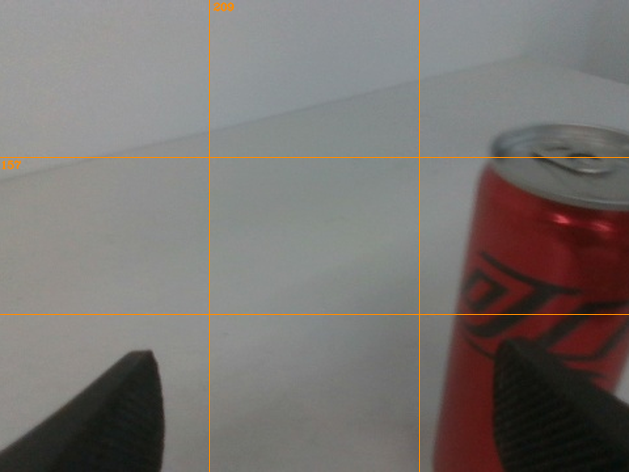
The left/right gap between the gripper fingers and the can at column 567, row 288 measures 67 mm to the right.
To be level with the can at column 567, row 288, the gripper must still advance 48 mm.
